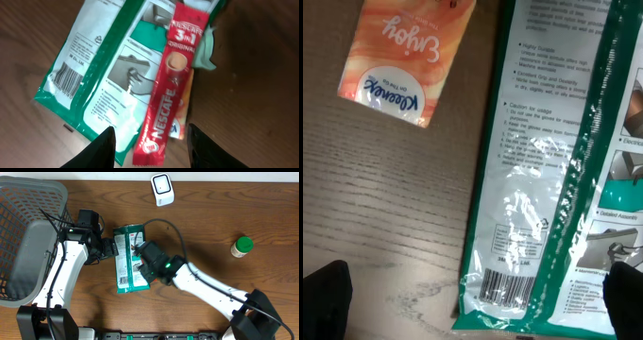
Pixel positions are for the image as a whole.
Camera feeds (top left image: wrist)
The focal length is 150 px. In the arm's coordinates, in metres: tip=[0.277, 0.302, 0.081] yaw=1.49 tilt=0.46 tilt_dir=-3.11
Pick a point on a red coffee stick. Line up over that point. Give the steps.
Red coffee stick: pixel (166, 93)
Where the gripper would land: (150, 122)
Gap right in the picture ≈ 0.014 m
Gap up in the picture ≈ 0.027 m
Picture right, in the arm's axes = (cos(yaw), sin(yaw)) = (cos(1.49), sin(1.49)) = (0.081, 0.997)
Picture up, in the arm's axes = (-sin(yaw), cos(yaw)) = (-0.997, 0.081)
Move = gap right × picture right + gap up × picture up = 0.014 × (0.081, 0.997) + 0.027 × (-0.997, 0.081) = (-0.026, 0.016) m
New position = tip + move = (0.277, 0.302) + (-0.026, 0.016) = (0.251, 0.318) m
Distance to move = √((-0.026)² + 0.016²) = 0.031 m
Lined up before moving (within 0.02 m)? 0.031 ≥ 0.02, so no
